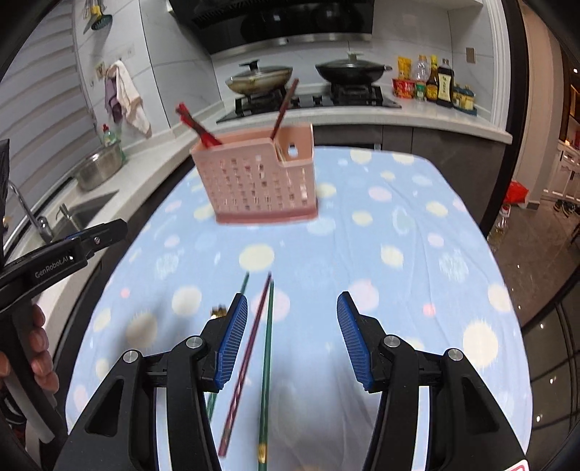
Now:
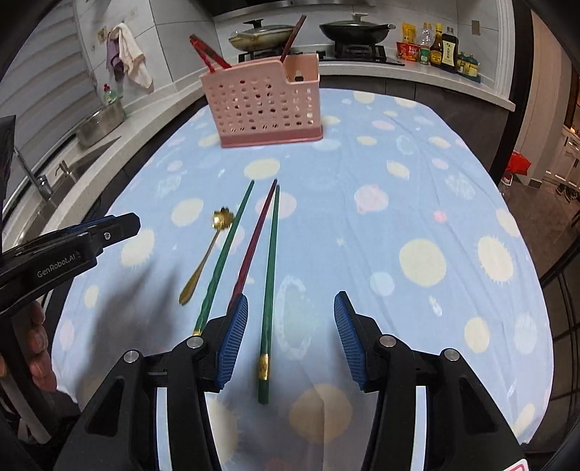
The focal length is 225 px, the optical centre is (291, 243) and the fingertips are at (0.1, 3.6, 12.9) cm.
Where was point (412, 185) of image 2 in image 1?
[404, 275]
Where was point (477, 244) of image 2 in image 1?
[463, 333]
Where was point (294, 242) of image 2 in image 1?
[287, 346]
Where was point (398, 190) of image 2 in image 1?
[390, 282]
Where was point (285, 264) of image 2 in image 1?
[279, 368]
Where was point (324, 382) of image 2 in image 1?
[312, 465]
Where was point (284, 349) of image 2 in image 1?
[279, 439]
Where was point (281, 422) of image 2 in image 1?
out of view
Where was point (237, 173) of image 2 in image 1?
[232, 261]
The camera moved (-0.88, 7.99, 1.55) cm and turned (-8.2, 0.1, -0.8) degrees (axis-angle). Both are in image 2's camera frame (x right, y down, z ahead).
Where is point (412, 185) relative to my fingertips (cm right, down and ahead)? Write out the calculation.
Match in image 1: (404, 275)
Lens distortion: too large to triangulate
Depth by eye ≈ 25.4 cm
Right of the camera ≈ 15.6 cm
Down from the camera ≈ -7.5 cm
Offset = (right, down, depth) - fingertips = (15.6, -7.5, 25.4) - (0.1, 3.6, 12.9) = (15.5, -11.1, 12.5) cm
Would closing now pinch that exact spot? no
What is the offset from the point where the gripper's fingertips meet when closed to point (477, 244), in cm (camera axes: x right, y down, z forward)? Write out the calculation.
Match in image 1: (463, 333)
Lens distortion: too large to triangulate
Depth by eye ≈ 19.1 cm
Right of the camera ≈ 21.2 cm
Down from the camera ≈ 0.0 cm
Offset = (right, down, depth) - fingertips = (21.2, 0.0, 19.1) - (0.1, 3.6, 12.9) = (21.1, -3.6, 6.2) cm
Would closing now pinch that exact spot? no
